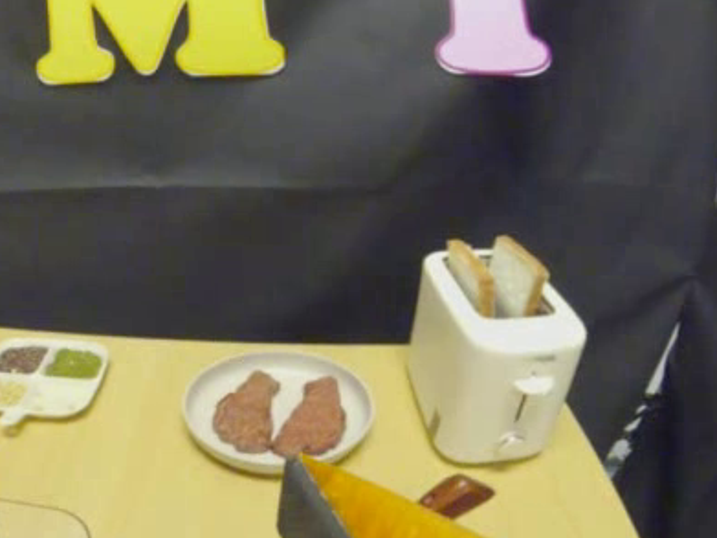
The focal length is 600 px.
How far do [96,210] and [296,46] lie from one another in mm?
392

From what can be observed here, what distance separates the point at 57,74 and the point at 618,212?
892 millimetres

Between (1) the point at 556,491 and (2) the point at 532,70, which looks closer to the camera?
(1) the point at 556,491

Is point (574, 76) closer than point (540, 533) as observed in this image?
No

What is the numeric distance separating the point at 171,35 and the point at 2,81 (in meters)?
0.26

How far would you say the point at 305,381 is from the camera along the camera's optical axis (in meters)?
0.67

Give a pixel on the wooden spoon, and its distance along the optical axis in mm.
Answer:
(453,494), 304 mm

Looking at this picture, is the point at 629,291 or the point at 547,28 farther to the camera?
the point at 629,291

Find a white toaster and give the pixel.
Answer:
(494, 360)

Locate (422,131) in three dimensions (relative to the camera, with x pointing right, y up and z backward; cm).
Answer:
(10.0, 21.4, -81.8)

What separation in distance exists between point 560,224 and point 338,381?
468mm

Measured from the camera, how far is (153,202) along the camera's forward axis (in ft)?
2.60

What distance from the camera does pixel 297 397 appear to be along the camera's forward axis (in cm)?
63.9

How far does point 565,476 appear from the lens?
543mm

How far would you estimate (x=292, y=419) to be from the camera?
58.7cm

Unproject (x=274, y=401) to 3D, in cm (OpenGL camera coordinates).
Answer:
(-8.6, -16.3, -62.5)

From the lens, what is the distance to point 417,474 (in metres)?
0.55

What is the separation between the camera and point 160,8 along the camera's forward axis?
697 mm

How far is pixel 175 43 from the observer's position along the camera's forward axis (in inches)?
28.44
